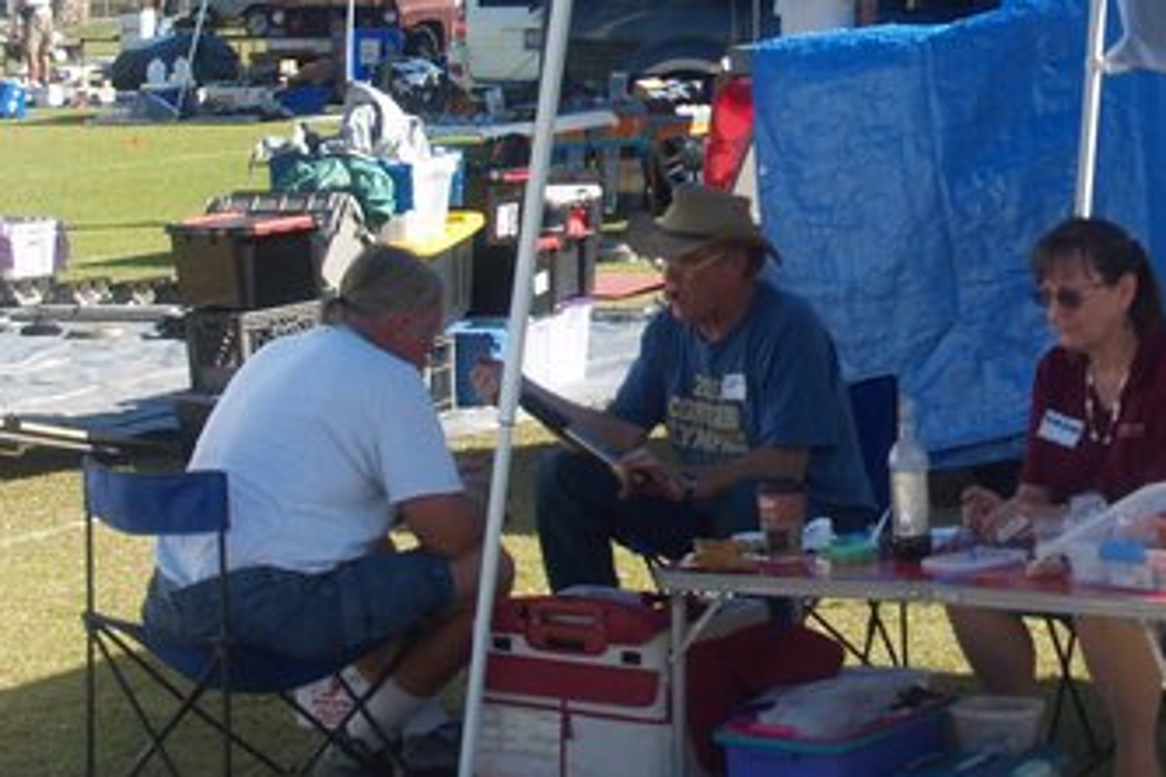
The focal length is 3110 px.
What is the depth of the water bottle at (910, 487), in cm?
588.3
